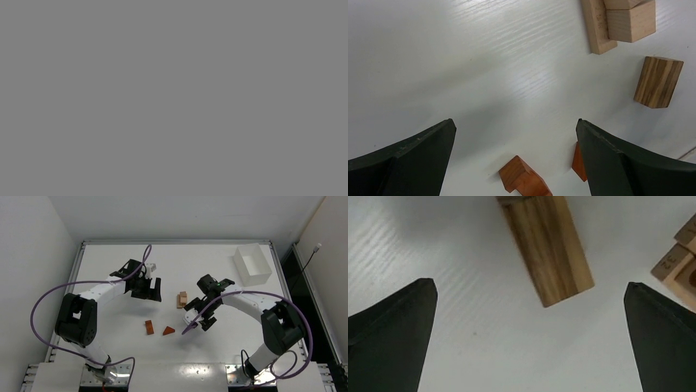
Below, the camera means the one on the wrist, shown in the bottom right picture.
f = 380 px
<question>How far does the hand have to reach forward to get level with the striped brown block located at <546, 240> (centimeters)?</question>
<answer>3.9</answer>
